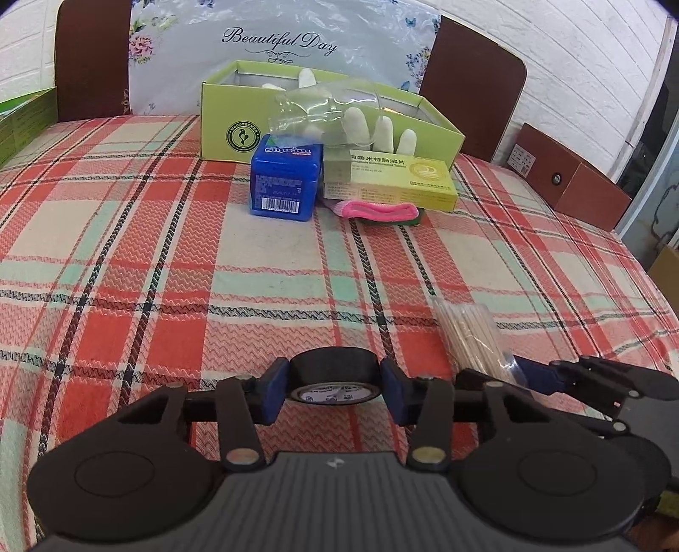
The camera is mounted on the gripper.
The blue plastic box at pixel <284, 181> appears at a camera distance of 23 cm.
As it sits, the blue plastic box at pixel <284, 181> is 5 cm tall.
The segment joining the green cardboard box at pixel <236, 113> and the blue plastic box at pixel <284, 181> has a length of 11 cm.
